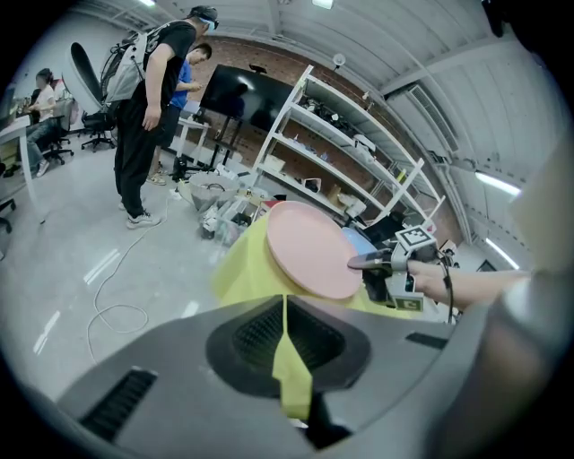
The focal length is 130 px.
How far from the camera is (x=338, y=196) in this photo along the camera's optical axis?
1.772 m

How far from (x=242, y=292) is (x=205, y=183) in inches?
54.39

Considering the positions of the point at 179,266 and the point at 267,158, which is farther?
the point at 267,158

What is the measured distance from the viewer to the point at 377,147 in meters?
1.858

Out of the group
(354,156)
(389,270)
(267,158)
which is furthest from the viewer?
(354,156)

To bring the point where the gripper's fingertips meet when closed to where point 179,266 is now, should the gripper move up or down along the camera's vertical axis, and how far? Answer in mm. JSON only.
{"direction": "down", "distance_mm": 201}

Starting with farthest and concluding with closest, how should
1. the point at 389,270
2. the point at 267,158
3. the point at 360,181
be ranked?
the point at 360,181, the point at 267,158, the point at 389,270

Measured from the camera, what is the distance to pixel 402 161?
1682 mm

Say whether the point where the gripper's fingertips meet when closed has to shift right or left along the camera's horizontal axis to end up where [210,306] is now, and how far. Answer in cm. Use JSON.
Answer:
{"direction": "left", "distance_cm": 45.8}

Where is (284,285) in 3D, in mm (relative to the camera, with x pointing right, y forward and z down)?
(0, 203, 88)

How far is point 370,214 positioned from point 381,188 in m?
0.549

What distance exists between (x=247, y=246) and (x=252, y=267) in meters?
0.046

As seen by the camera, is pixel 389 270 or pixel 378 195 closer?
pixel 389 270

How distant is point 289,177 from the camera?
175.6 centimetres

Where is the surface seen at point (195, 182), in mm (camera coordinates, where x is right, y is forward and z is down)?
(-835, 1090, -439)

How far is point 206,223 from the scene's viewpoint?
3.339 feet

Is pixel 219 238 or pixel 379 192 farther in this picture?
pixel 379 192

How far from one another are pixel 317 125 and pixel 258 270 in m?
1.948

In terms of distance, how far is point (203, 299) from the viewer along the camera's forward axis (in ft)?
2.305

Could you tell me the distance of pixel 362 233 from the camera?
51.99 inches

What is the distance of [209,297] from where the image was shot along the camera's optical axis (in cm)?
73.6

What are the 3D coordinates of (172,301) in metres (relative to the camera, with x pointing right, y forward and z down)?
(-0.643, 0.589, 0.415)

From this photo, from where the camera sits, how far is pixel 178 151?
4.894 ft

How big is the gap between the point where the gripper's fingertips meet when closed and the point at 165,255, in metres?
1.080

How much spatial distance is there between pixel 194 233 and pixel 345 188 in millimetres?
2418

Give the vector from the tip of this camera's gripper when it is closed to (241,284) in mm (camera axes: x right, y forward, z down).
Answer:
(-71, 77, 28)

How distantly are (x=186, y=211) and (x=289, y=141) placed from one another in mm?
1397
